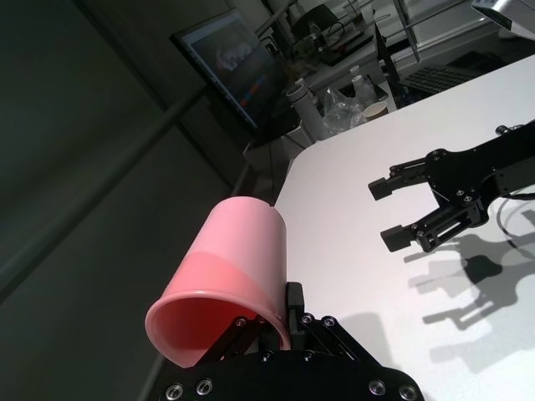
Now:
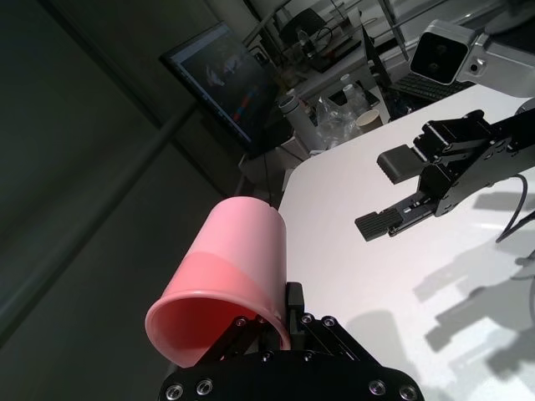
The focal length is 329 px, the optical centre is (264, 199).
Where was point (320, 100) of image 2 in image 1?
[328, 91]
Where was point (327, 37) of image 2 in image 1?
[339, 32]
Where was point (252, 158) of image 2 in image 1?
[257, 146]
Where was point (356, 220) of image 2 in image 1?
moved
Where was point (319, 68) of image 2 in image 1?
[329, 61]
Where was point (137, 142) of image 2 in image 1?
[143, 123]
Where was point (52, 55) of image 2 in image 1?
[63, 31]
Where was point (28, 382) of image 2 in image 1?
[24, 347]
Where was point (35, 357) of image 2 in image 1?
[31, 324]
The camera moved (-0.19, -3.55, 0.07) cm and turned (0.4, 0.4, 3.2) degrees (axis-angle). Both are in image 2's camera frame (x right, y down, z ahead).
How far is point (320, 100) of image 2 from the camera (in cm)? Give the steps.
Same point in image 1: (328, 91)
Lens distortion: small
Without the rotation = (328, 91) rotated by (-0.4, -0.4, -3.2) degrees = (319, 90)
Shift in y = 90 - 100 = -10 px
Pixels from centre = 90 - 199 = -109 px
Depth = (focal length * move down - pixels from centre * move ahead) / shift = (329 * (-3.55) - (-109) * 0.07) / (-10) = (-1167.95 - (-7.63)) / (-10) = -1160.32 / (-10) = 116.0 cm
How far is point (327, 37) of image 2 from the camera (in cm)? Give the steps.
Same point in image 1: (339, 32)
Lens distortion: small
Without the rotation = (339, 32) rotated by (-0.4, -0.4, -3.2) degrees = (327, 31)
Shift in y = 31 - 37 = -6 px, too small to triangulate
Estimated depth ≈ 202.0 cm
